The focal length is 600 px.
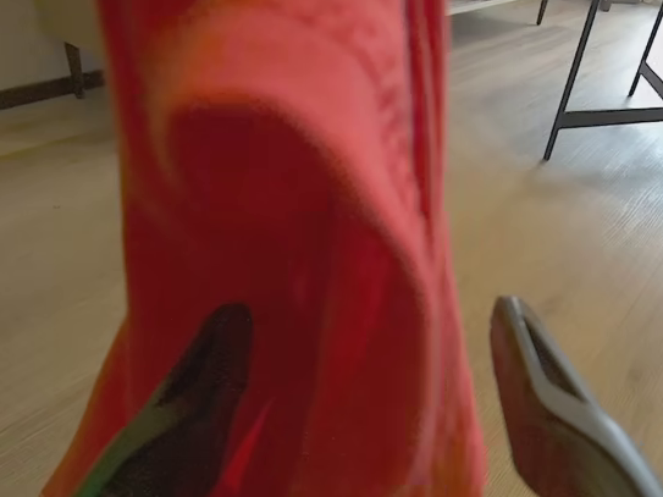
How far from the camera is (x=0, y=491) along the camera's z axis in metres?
0.65

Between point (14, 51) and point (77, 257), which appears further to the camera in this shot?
point (14, 51)

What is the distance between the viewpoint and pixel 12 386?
76.3 centimetres

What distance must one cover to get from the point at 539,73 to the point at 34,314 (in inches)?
66.90

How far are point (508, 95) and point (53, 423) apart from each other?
1502 mm

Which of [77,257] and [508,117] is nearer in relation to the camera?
[77,257]

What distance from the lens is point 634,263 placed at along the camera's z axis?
1098 mm

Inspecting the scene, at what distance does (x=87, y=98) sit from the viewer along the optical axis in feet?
4.91

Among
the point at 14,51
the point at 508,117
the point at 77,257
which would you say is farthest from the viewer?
the point at 508,117

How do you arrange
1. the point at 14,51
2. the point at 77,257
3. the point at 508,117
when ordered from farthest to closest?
the point at 508,117
the point at 14,51
the point at 77,257

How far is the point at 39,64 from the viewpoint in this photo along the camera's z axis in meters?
1.44

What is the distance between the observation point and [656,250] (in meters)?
1.14

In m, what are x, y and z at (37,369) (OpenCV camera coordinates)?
(-0.368, 0.151, 0.789)

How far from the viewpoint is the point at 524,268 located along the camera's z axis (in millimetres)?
1054

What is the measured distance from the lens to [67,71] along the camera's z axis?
1.49 meters

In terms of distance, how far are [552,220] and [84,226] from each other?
873mm

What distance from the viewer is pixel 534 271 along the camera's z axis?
3.445 feet

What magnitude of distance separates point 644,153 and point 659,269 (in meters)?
0.56

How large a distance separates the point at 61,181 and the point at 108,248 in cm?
25.2

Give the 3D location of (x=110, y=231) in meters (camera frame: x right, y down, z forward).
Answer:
(-0.369, -0.029, 1.038)

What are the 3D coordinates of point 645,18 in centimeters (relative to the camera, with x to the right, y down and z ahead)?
(155.3, -113.6, 288.3)

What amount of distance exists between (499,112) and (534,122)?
0.10 meters

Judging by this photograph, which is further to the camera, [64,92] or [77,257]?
[64,92]
